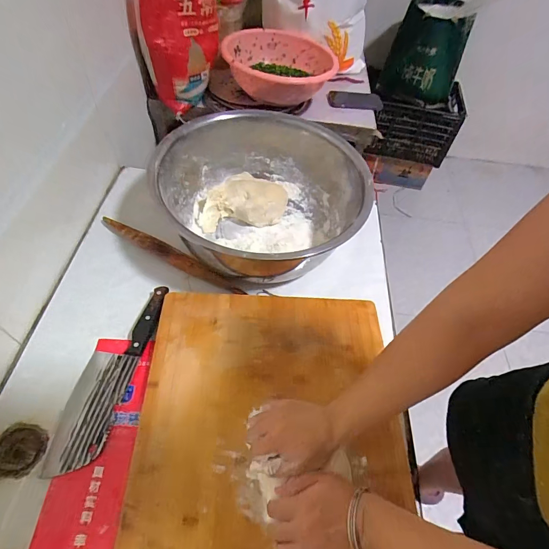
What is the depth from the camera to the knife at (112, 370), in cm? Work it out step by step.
Edge pixels: (155, 288), (72, 471)
Physical size across the line of sight ≈ 30.5 cm
Size in the image = √((155 − 72)² + (471 − 288)²) = 201 px
Focal length ≈ 360 px
Depth = focal length × physical size / size in the image = 360 × 30.5 / 201 = 54.6 cm
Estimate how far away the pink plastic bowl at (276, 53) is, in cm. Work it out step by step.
Edge pixels: (220, 53), (338, 70)
Physical size across the line of sight ≈ 31.8 cm
Size in the image = √((338 − 220)² + (70 − 53)²) = 119 px
Depth = focal length × physical size / size in the image = 360 × 31.8 / 119 = 96.2 cm
